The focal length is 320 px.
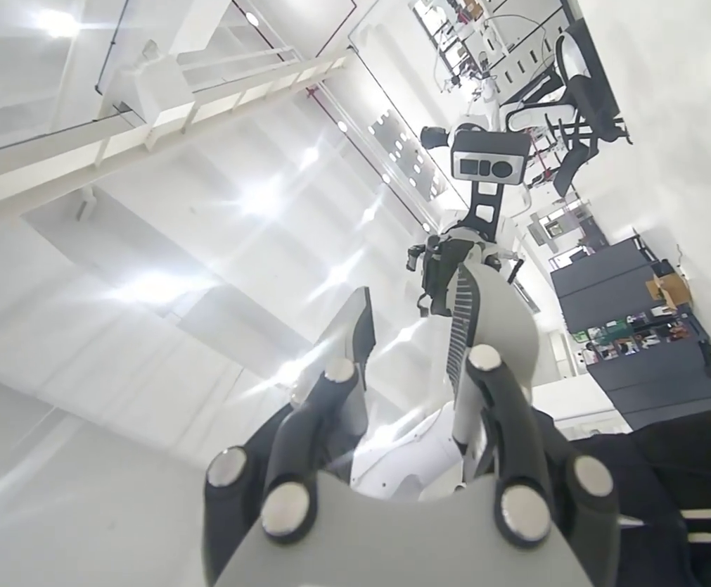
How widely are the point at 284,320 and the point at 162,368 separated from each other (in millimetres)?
1738

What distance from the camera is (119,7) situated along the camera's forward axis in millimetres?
4366

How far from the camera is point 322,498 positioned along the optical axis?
0.211 ft

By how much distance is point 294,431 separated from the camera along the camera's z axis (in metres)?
0.08

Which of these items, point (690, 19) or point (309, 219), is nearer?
point (690, 19)

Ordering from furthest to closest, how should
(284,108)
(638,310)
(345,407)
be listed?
1. (284,108)
2. (638,310)
3. (345,407)

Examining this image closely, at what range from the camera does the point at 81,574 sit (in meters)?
4.11

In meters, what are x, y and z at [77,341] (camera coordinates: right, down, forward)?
(-3.386, 0.592, 4.599)

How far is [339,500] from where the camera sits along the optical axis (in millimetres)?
64

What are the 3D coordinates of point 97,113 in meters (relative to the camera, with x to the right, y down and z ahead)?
(-3.247, -2.333, 4.651)

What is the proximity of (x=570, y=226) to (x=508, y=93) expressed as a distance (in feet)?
14.06

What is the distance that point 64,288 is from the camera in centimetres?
465.2

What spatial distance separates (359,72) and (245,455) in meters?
8.43

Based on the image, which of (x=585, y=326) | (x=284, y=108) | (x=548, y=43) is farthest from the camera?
(x=284, y=108)

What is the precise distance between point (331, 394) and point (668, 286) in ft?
15.66

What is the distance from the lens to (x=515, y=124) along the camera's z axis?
2256 millimetres

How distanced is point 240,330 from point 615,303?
18.503 feet

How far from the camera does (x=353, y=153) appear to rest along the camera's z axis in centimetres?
750.6

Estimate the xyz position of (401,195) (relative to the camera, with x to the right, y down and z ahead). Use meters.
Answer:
(1.223, -2.464, 7.721)

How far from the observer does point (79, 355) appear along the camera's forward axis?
4587mm

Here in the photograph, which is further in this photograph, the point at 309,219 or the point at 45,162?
the point at 309,219

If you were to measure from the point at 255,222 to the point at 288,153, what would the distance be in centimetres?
175.4
